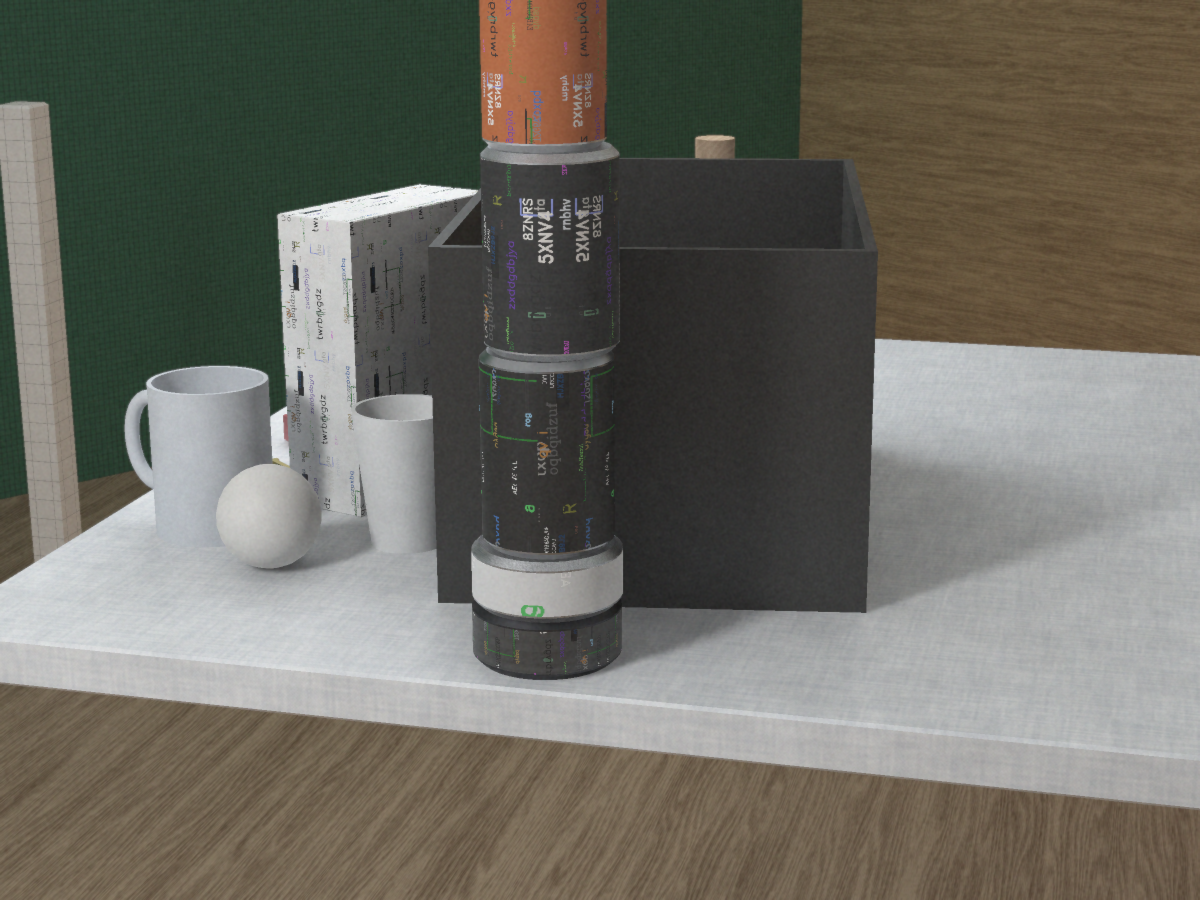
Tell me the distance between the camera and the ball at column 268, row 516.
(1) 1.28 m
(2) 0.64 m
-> 1
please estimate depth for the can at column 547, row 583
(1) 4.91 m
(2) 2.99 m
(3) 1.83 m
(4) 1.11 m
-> 4
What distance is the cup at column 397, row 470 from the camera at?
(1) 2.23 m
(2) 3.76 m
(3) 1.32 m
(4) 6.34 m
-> 3
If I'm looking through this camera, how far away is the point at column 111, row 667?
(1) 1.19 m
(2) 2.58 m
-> 1
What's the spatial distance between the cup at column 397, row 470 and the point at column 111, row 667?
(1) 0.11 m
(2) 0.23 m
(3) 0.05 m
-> 2
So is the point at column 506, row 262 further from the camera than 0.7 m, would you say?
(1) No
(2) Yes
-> 2
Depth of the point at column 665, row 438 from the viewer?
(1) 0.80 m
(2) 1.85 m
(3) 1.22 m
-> 3
